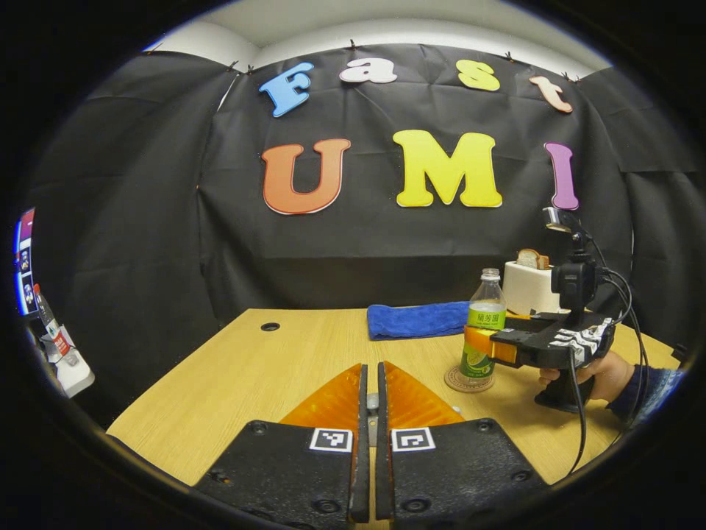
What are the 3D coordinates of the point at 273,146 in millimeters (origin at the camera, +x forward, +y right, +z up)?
(723, -296, 490)

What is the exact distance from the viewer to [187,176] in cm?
65.5

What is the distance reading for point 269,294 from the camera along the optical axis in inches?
30.17

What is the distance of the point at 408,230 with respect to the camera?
2.189ft

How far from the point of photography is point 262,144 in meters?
0.726

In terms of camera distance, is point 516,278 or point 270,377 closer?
point 270,377

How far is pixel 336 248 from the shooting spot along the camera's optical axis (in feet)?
2.307

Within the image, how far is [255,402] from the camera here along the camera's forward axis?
0.283 metres

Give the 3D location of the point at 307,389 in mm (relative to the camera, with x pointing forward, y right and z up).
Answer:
(330, -79, -228)

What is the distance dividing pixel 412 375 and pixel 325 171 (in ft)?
2.239

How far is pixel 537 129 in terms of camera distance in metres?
0.528

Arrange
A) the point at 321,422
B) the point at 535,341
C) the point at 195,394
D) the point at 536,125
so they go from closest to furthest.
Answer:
the point at 321,422 < the point at 535,341 < the point at 195,394 < the point at 536,125

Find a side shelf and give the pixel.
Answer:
(69, 372)

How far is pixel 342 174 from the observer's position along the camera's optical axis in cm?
69.3

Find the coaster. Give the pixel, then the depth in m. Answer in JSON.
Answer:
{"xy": [468, 381], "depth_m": 0.305}

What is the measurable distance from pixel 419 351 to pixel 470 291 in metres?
0.338

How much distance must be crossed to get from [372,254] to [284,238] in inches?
11.29

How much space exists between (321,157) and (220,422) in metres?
0.819

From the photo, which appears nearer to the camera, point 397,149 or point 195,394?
point 195,394

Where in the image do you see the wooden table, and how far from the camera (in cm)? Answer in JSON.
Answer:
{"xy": [253, 368], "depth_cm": 38.3}
